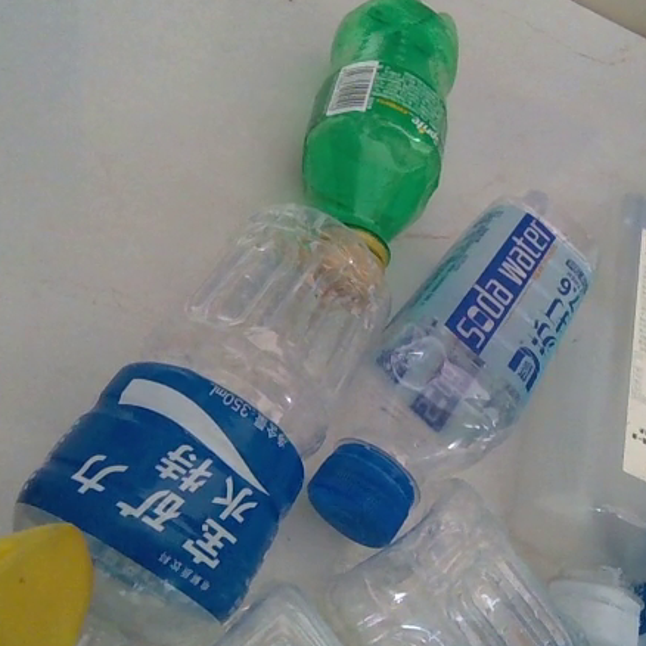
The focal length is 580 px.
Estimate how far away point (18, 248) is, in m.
0.205
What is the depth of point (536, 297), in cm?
22.0
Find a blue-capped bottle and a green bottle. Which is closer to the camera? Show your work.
Blue-capped bottle: at (179, 474), depth ≈ 13.5 cm
Green bottle: at (372, 160), depth ≈ 22.5 cm
Depths: 13.5 < 22.5
Closer to the camera: blue-capped bottle
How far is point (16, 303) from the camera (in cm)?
19.7
